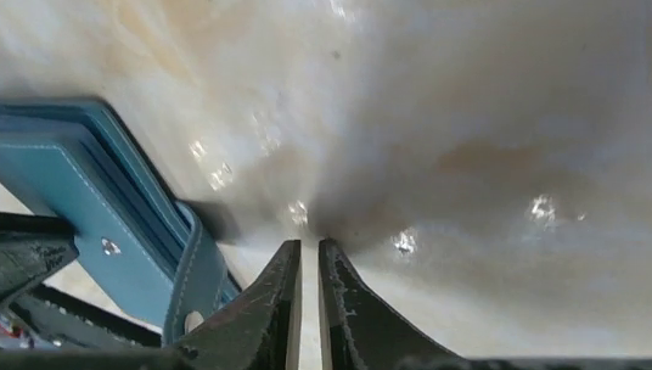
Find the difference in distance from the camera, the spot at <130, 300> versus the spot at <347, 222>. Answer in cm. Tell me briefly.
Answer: That's about 8.0 cm.
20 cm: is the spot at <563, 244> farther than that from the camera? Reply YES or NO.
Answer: NO
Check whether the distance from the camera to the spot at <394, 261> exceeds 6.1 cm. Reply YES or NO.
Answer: YES
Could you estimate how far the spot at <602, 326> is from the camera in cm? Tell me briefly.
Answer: I'd say 11.8 cm.
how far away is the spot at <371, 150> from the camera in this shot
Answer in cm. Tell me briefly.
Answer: Estimated at 11.2 cm.
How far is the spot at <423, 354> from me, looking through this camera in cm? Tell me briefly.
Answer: Around 7.4 cm.
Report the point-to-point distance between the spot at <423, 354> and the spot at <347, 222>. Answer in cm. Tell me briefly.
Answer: Looks like 6.4 cm.
